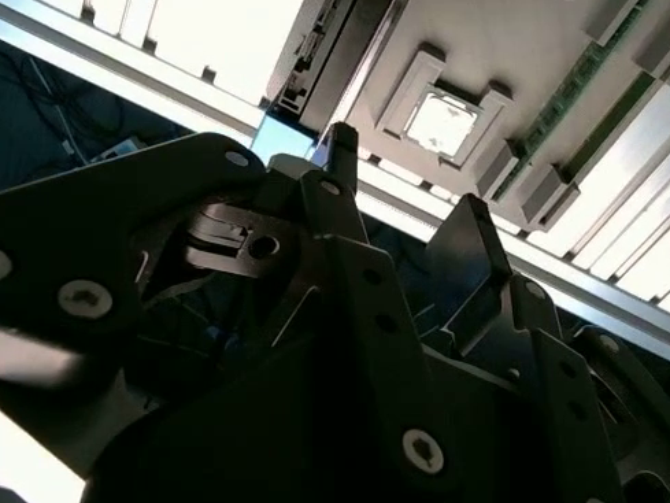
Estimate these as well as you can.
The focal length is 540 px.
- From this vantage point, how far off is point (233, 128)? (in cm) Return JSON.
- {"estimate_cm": 35.8}
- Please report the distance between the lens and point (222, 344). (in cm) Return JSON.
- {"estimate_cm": 113.2}
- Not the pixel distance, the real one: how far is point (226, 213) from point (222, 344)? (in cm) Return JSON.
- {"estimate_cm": 106.8}
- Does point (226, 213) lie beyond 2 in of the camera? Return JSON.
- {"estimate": true}
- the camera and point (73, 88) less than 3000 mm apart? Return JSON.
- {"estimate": true}
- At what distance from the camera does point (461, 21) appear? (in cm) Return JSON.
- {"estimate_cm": 29.7}
